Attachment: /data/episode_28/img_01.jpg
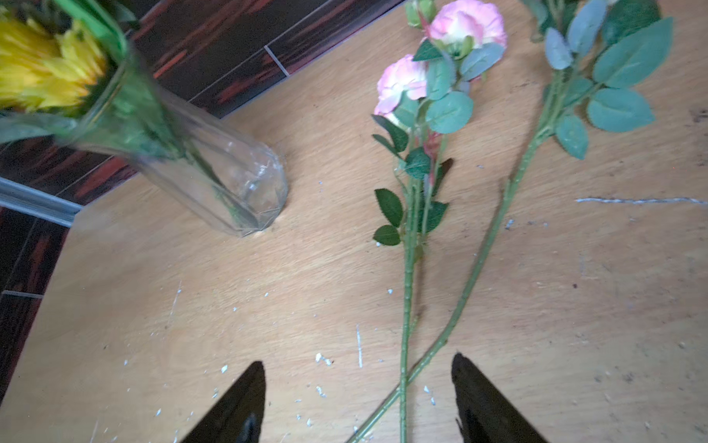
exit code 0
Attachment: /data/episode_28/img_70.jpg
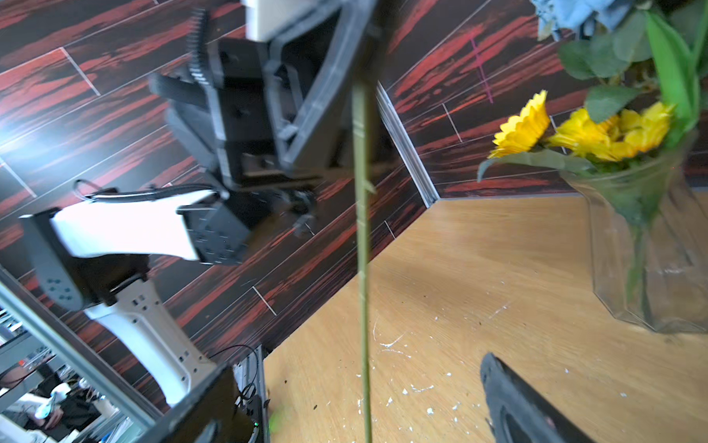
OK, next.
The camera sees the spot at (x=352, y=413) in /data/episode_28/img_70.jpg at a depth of 41.1 centimetres.
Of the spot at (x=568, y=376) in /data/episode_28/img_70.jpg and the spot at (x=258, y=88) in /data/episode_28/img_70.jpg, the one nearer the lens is the spot at (x=258, y=88) in /data/episode_28/img_70.jpg.
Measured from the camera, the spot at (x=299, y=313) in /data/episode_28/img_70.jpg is 82.9 centimetres away.
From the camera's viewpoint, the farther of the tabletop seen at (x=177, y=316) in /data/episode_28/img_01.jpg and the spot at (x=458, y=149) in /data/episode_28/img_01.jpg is the tabletop seen at (x=177, y=316) in /data/episode_28/img_01.jpg.
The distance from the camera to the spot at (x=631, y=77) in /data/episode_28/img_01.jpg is 19.1 centimetres.
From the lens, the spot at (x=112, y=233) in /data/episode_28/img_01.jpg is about 52.4 centimetres away.
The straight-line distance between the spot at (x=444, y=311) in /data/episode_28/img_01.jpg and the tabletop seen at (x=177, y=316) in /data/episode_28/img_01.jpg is 34.0 centimetres.
